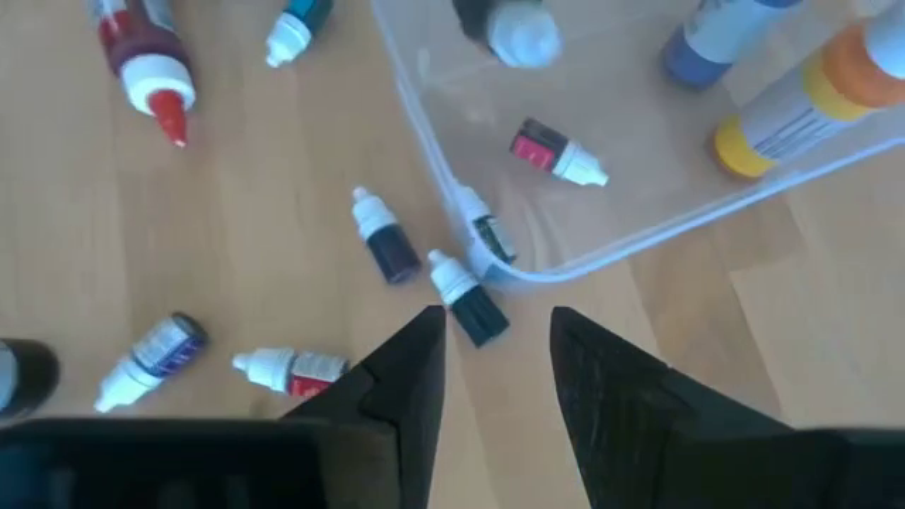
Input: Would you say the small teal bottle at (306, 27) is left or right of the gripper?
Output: left
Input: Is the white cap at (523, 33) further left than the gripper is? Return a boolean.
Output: False
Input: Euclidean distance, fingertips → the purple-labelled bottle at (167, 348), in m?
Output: 0.152
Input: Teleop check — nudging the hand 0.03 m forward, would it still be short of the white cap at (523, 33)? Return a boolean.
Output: True
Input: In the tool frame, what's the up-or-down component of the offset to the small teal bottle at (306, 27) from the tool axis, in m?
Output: up by 0.083
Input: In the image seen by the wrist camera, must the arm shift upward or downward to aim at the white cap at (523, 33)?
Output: up
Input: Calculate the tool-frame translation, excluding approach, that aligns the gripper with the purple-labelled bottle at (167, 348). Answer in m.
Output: left by 0.128, then down by 0.047
